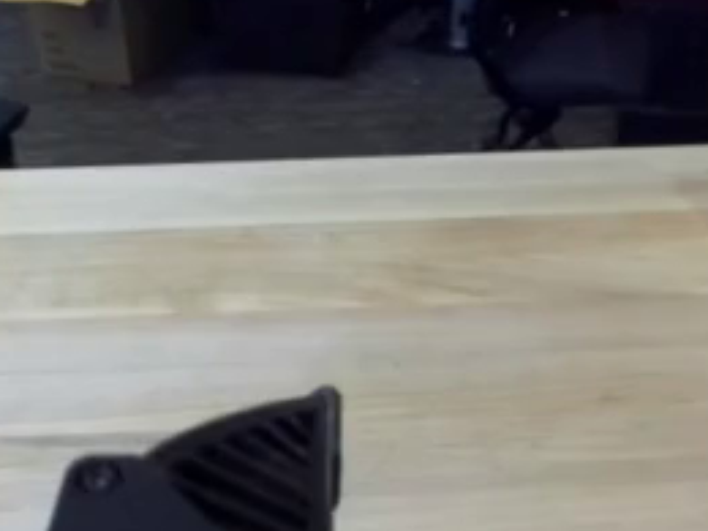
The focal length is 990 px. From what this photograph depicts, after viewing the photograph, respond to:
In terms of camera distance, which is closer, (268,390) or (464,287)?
(268,390)

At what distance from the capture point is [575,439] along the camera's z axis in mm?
433

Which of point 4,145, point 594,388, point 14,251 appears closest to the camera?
point 594,388

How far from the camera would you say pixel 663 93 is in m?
1.579

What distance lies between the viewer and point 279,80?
313.3 cm

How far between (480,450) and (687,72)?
4.183ft

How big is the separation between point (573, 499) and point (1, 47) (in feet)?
10.870

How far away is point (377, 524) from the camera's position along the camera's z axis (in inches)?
15.45

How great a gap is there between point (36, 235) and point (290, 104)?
7.921 feet

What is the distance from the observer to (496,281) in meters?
0.543

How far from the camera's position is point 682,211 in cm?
60.5

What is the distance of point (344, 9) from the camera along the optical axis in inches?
123.90

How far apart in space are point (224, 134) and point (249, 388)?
2364mm

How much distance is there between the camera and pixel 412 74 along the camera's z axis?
3.172 metres

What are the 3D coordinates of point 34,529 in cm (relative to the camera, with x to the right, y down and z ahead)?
(-12.9, 10.7, 39.4)

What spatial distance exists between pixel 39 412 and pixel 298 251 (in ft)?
0.590

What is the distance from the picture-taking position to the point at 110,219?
0.612 meters

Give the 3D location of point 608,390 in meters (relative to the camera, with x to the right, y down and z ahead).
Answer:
(0.119, 0.059, 0.462)

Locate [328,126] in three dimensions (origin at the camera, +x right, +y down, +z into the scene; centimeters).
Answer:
(-7.3, -38.9, 282.9)

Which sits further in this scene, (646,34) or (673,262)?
(646,34)

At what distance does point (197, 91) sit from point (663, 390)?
2721 millimetres

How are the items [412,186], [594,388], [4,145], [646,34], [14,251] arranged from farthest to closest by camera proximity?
1. [646,34]
2. [4,145]
3. [412,186]
4. [14,251]
5. [594,388]

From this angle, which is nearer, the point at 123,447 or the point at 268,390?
the point at 123,447
